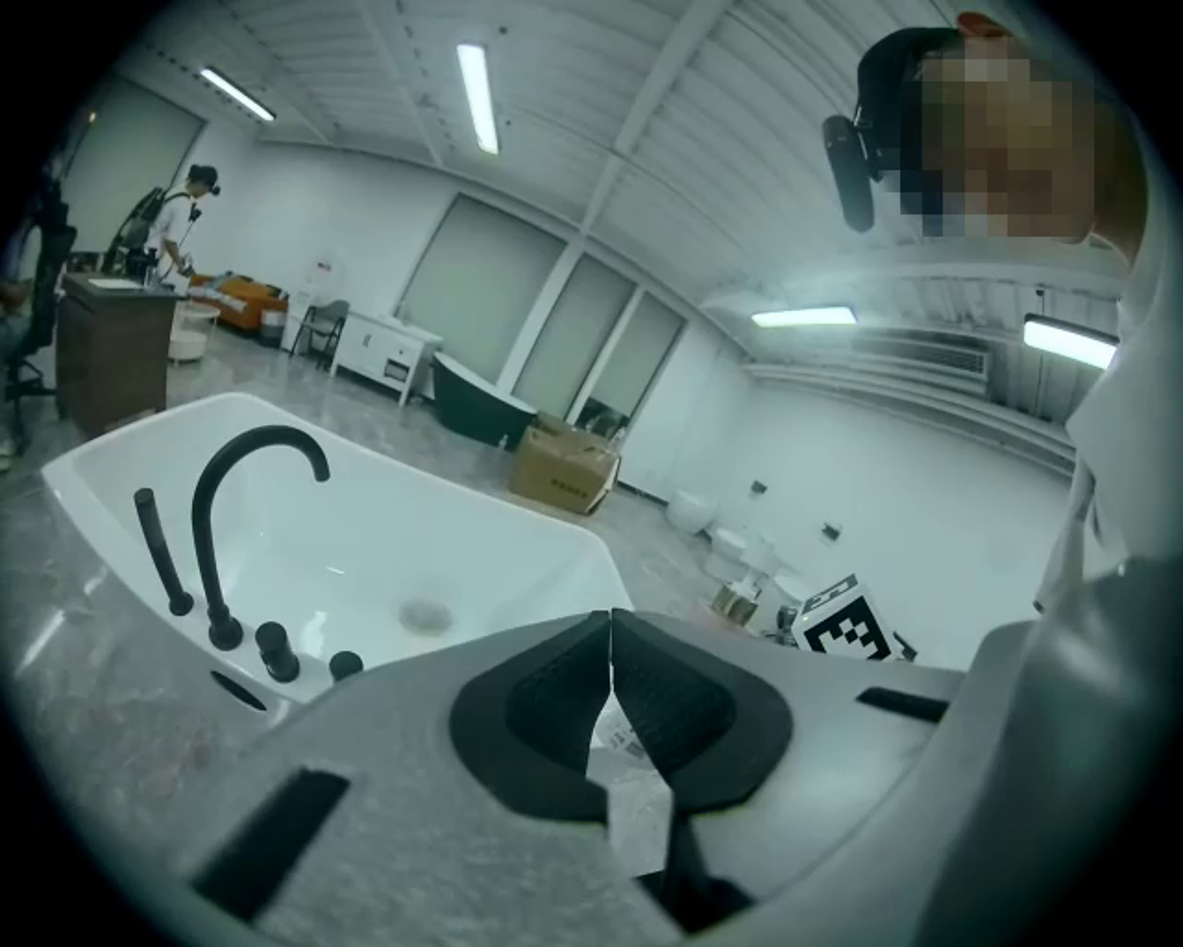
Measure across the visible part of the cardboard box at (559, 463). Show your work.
True span ≈ 88.1 cm
Edge pixels: (518, 449), (614, 482)
Apparent span = √((614 - 518)² + (482 - 449)²) = 102 px
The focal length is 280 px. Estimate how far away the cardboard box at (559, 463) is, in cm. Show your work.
Depth = focal length · true span / apparent span = 280 · 88.1 / 102 = 241.8 cm
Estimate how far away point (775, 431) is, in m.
3.52
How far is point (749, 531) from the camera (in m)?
3.02
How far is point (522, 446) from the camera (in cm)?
244.6
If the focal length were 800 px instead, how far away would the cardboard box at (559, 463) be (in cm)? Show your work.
Depth = focal length · true span / apparent span = 800 · 88.1 / 102 = 691.0 cm
